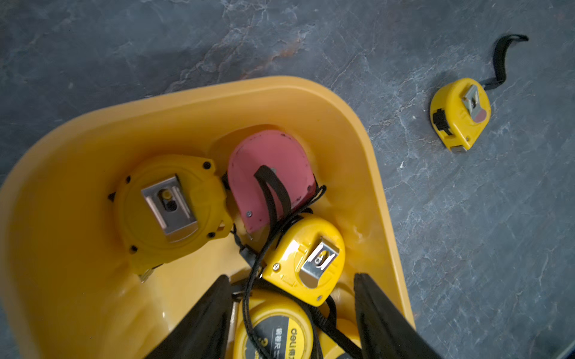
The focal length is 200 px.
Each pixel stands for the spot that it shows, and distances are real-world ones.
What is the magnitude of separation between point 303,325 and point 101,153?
14.8cm

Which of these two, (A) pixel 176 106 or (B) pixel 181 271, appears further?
(B) pixel 181 271

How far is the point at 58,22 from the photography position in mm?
125

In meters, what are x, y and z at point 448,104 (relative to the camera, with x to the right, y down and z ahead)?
(0.151, -0.062, 0.191)

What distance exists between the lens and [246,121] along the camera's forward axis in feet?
0.41

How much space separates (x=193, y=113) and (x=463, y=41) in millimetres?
287

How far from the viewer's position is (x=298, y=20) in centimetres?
16.8

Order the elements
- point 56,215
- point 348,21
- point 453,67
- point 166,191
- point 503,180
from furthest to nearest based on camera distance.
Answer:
point 503,180 > point 453,67 > point 348,21 > point 166,191 > point 56,215

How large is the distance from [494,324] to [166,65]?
1.350 feet

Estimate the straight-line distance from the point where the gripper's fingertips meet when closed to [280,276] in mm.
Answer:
40

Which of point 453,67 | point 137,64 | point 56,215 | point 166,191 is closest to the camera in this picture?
point 56,215

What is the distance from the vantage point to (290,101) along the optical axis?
0.11 m

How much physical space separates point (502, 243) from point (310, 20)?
12.42 inches

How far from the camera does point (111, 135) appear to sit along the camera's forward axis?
0.08 metres

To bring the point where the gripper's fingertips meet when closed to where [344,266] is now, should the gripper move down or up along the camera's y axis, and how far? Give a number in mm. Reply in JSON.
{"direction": "down", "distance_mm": 19}

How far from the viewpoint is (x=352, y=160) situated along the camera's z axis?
0.404 ft

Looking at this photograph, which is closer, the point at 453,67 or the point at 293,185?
the point at 293,185

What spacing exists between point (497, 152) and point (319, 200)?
0.23 meters

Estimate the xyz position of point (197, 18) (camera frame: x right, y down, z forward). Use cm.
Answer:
(-6.7, -10.7, 14.7)

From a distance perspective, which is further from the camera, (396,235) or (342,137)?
(396,235)

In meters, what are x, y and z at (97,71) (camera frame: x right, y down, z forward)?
(-0.126, -0.063, 0.131)

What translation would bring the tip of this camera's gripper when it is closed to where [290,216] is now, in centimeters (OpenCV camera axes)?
(0.0, -2.3, 4.2)

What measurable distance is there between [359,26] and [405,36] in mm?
52

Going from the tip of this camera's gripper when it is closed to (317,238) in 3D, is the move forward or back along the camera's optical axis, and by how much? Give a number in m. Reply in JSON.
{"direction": "forward", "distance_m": 0.046}

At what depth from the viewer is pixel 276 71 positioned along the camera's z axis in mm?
163

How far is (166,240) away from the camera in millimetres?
115

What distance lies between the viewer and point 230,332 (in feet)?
0.44
